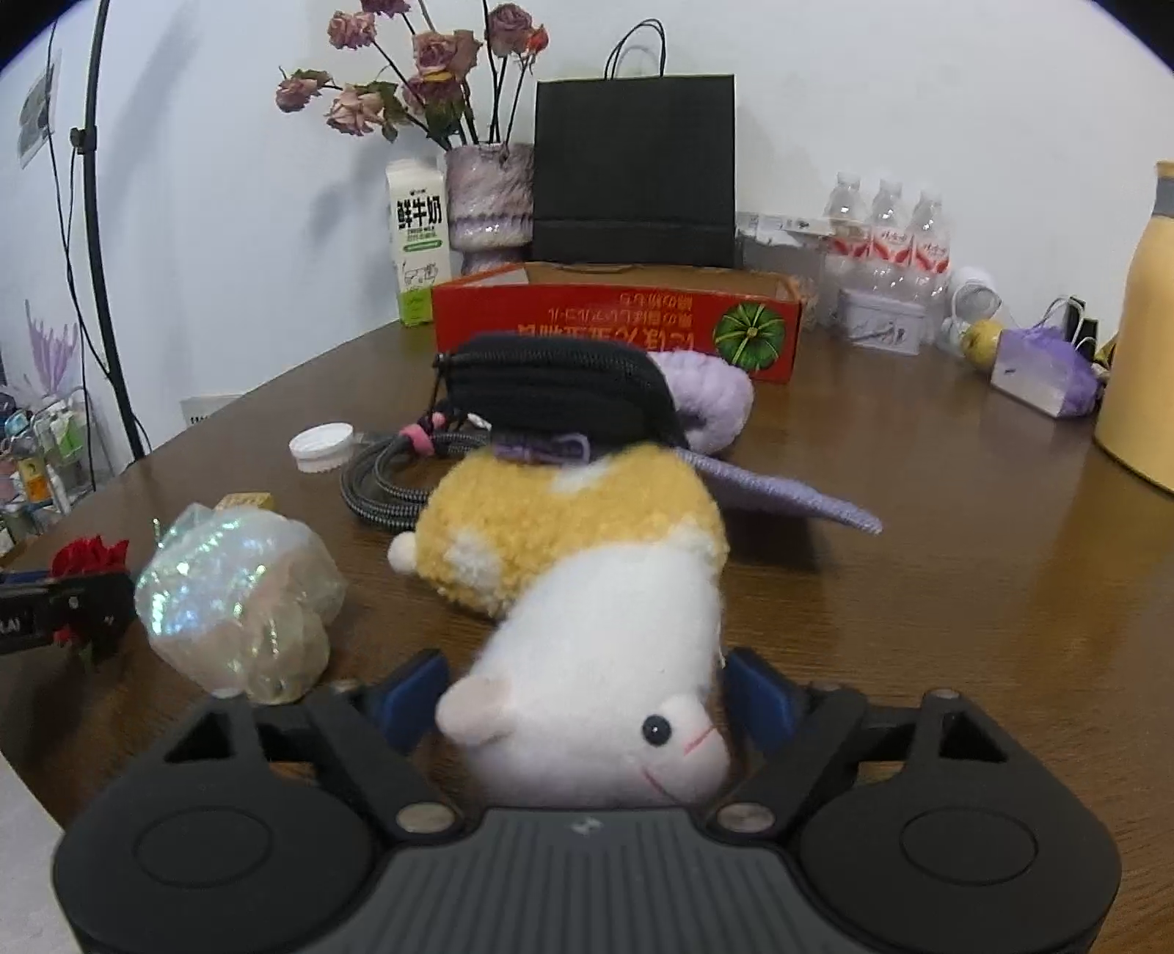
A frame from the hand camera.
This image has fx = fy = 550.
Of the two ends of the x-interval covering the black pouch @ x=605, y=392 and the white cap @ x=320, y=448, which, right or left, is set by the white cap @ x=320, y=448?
Left

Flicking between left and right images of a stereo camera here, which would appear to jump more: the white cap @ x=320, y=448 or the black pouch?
The black pouch

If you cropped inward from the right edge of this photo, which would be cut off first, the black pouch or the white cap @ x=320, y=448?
The black pouch

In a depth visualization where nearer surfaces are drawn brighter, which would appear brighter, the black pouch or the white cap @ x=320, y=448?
The black pouch

